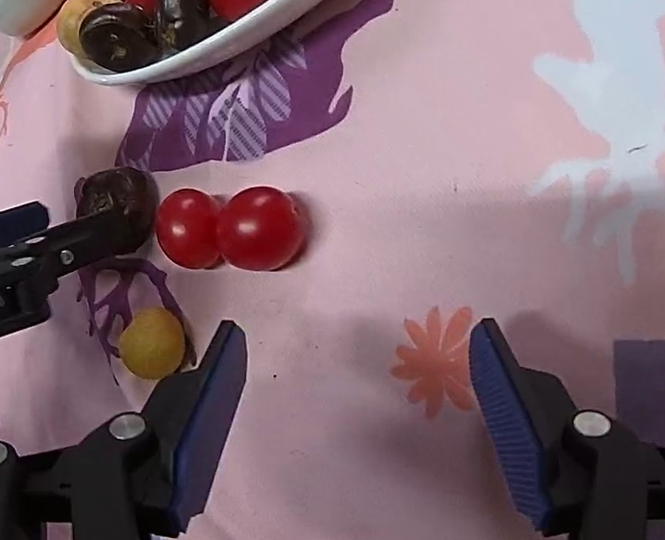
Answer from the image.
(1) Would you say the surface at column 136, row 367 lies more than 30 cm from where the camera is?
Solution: no
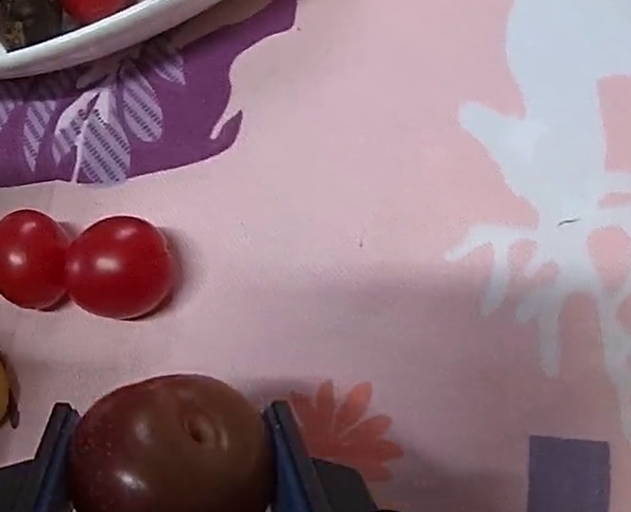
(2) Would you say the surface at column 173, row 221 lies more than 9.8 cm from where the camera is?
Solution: yes
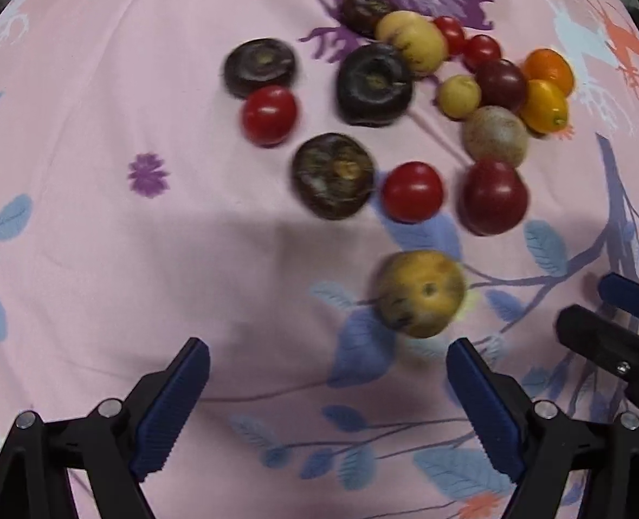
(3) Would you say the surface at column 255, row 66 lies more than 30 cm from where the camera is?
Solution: no
